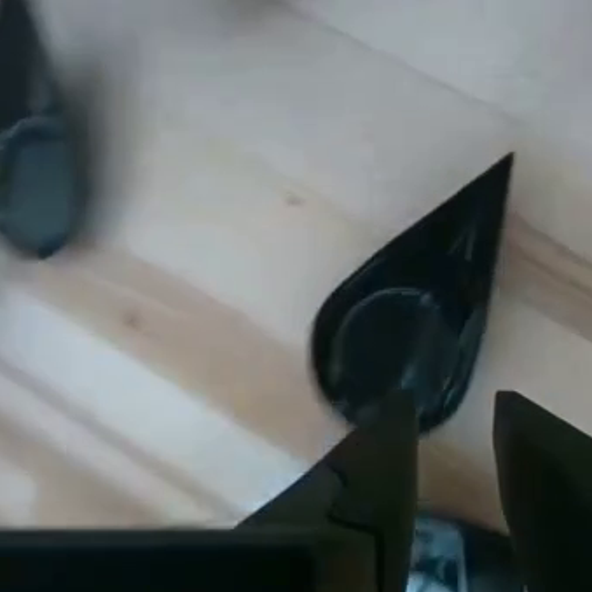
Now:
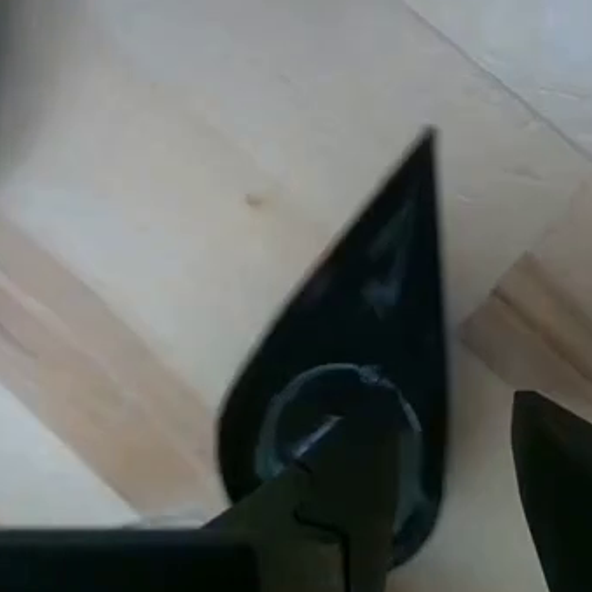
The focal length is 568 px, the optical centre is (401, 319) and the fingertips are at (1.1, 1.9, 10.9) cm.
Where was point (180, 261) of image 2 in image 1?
[254, 254]
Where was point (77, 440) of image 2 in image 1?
[214, 397]
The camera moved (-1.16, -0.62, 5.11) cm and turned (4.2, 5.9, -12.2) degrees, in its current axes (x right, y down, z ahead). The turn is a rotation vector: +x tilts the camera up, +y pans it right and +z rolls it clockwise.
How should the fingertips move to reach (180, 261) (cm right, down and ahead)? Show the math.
Match in image 1: (254, 254)
Lens distortion: small
With the camera's turn undone = (254, 254) rotated by (-4.2, -5.9, 12.2) degrees = (205, 258)
Shift in x = 205 - 180 = 25 px
Pixels from centre = 205 - 401 = -196 px
Depth = (focal length * move right - pixels from centre * move ahead) / shift = (568 * (-1.16) - (-196) * 5.11) / 25 = (-658.88 - (-1001.56)) / 25 = 342.68 / 25 = 13.7 cm
Right of the camera = (x - centre x) * depth / focal length = (180 - 401) * 13.7 / 568 = -5.3 cm
Down from the camera = (y - centre y) * depth / focal length = (261 - 319) * 13.7 / 568 = -1.4 cm
Offset = (right, down, depth) - fingertips = (-5.3, -1.4, 13.7) - (1.1, 1.9, 10.9) = (-6.4, -3.3, 2.8) cm
Between the fingers? no
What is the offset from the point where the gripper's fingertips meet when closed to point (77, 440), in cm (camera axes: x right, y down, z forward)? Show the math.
Match in image 1: (214, 397)
Lens distortion: small
With the camera's turn undone = (214, 397) rotated by (-4.2, -5.9, 12.2) degrees = (127, 394)
Shift in x = 127 - 77 = 50 px
Pixels from centre = 127 - 401 = -274 px
Depth = (focal length * move right - pixels from centre * move ahead) / shift = (568 * (-1.16) - (-274) * 5.11) / 50 = (-658.88 - (-1400.14)) / 50 = 741.26 / 50 = 14.8 cm
Right of the camera = (x - centre x) * depth / focal length = (77 - 401) * 14.8 / 568 = -8.4 cm
Down from the camera = (y - centre y) * depth / focal length = (440 - 319) * 14.8 / 568 = 3.2 cm
Offset = (right, down, depth) - fingertips = (-8.4, 3.2, 14.8) - (1.1, 1.9, 10.9) = (-9.5, 1.3, 3.9) cm
Between the fingers? no
